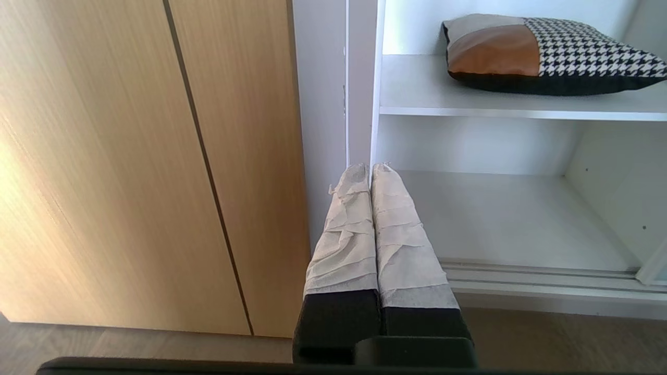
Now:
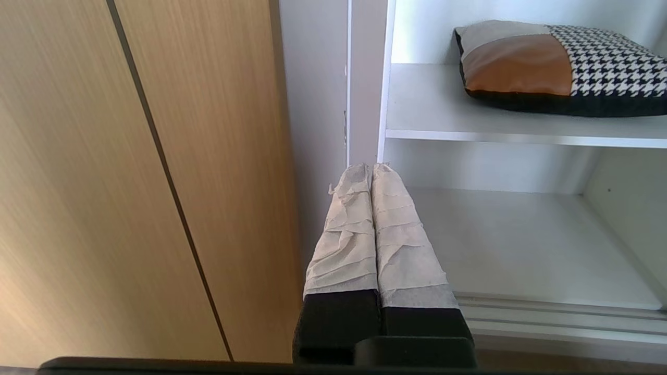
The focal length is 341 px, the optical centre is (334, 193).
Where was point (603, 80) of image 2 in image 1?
[566, 62]
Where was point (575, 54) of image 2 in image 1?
[543, 40]
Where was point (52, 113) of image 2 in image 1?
[109, 84]
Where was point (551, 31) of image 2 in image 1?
[525, 22]
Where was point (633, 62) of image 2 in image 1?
[591, 47]
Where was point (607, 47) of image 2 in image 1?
[571, 34]
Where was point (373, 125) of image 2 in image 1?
[367, 99]
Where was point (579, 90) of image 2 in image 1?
[546, 71]
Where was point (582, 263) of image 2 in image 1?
[560, 233]
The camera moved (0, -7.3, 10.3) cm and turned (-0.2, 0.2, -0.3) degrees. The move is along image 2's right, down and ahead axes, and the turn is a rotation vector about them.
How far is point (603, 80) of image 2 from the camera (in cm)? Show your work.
Match in image 1: (566, 62)
Lens distortion: small
With the camera's turn undone = (566, 62) rotated by (0.2, -0.2, 0.3) degrees = (565, 62)
Parallax in x = 565 - 603 = -38 px
Pixels from centre = 565 - 334 = 231 px
Depth = (focal length × move right - pixels from centre × move ahead) / parallax = (341 × 0 - 231 × 10.3) / (-38) = (0 - 2379.3) / (-38) = -2379.3 / (-38) = 62.6 cm
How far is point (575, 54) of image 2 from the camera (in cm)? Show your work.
Match in image 1: (543, 40)
Lens distortion: small
With the camera's turn undone = (543, 40) rotated by (0.2, -0.2, 0.3) degrees = (542, 40)
Parallax in x = 542 - 575 = -33 px
Pixels from centre = 542 - 334 = 208 px
Depth = (focal length × move right - pixels from centre × move ahead) / parallax = (341 × 0 - 208 × 10.3) / (-33) = (0 - 2142.4) / (-33) = -2142.4 / (-33) = 64.9 cm
